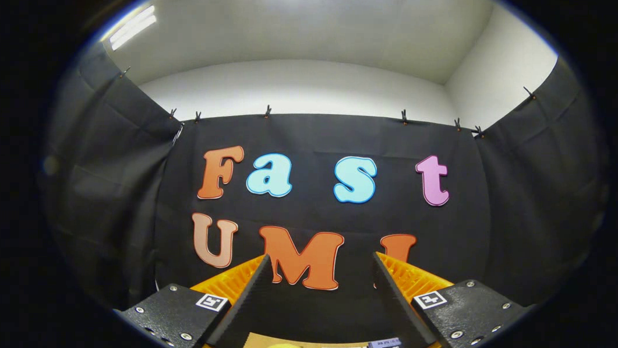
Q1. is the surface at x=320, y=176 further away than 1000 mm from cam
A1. no

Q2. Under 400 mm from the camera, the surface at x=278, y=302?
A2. no

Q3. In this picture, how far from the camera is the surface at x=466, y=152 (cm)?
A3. about 66.7 cm

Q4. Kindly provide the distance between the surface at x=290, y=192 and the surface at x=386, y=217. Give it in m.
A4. about 0.379 m

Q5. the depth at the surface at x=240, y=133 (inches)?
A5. about 38.0 in

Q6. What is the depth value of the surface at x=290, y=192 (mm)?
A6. about 742 mm

